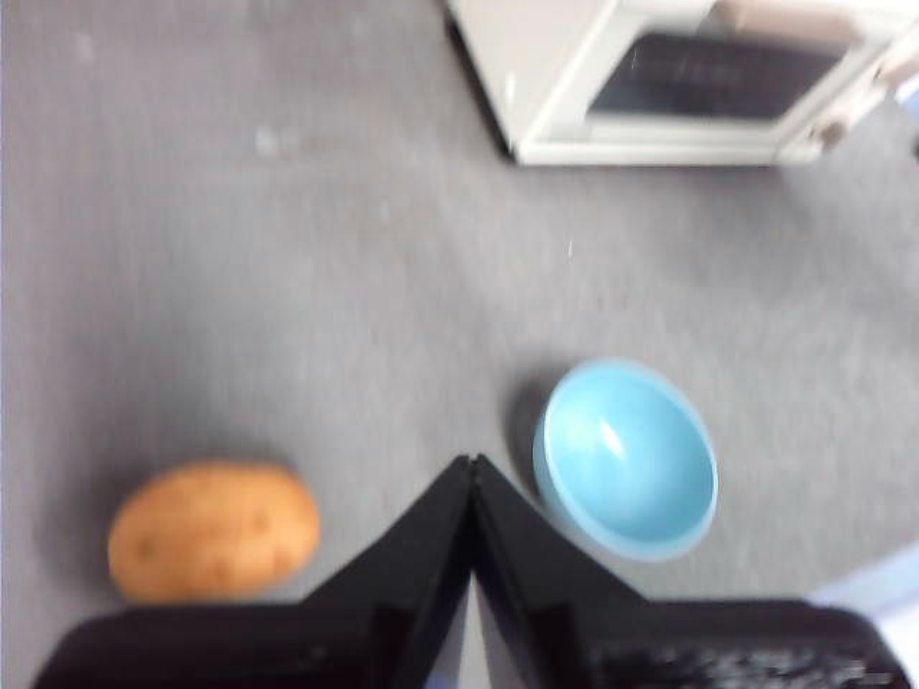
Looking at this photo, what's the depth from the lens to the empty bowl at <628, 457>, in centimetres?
About 44.9 cm.

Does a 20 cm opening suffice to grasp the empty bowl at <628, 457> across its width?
Yep.

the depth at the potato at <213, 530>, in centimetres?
About 29.4 cm.

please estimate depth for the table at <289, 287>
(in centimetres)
About 42.8 cm.

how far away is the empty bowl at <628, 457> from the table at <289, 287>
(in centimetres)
About 25.5 cm.

